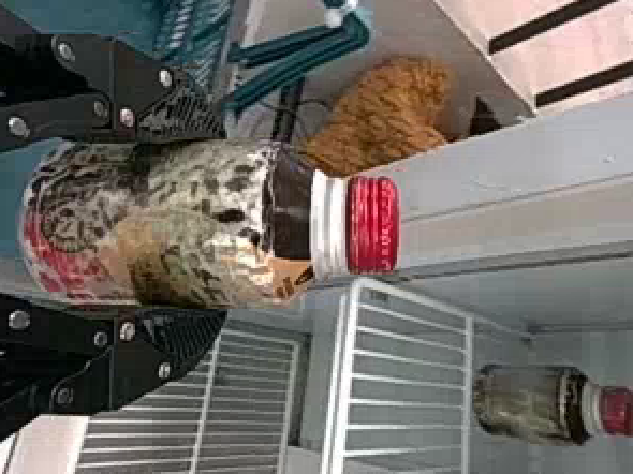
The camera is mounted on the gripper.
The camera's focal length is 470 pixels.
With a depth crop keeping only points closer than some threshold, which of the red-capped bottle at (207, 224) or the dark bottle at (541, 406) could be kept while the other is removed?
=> the red-capped bottle
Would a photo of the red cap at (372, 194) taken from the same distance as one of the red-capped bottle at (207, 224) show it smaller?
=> yes
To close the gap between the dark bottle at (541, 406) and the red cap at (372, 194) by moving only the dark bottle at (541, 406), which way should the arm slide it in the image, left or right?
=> left
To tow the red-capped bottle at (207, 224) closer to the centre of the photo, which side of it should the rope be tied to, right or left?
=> right
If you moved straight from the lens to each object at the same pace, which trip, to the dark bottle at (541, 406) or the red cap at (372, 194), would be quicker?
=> the red cap
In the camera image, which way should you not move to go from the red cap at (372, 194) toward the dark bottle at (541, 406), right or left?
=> left
